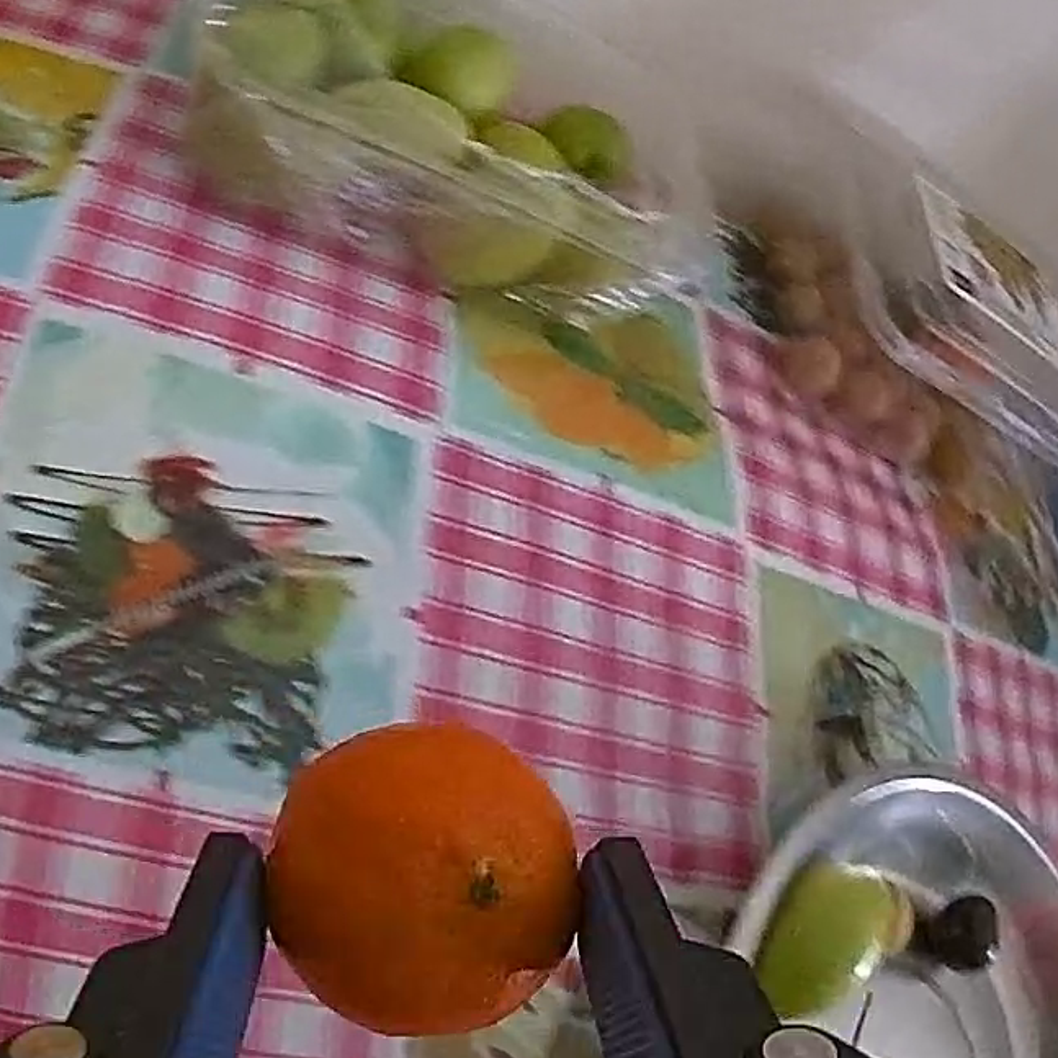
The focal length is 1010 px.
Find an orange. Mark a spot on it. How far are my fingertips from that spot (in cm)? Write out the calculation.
Where the fingertips would meet: at (408, 856), depth ≈ 13.1 cm
Orange: at (424, 893), depth ≈ 11.1 cm
Ahead = object depth - fingertip depth = 11.1 - 13.1 = -2.0 cm
Right of the fingertips ≈ 0.2 cm
Down from the fingertips ≈ -0.1 cm
Straight-line distance = √(ahead² + right² + down²) = √((-2.0)² + 0.2² + (-0.1)²) = 2.0 cm
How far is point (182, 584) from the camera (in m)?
0.249
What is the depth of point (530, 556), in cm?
30.3
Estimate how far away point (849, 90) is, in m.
0.397
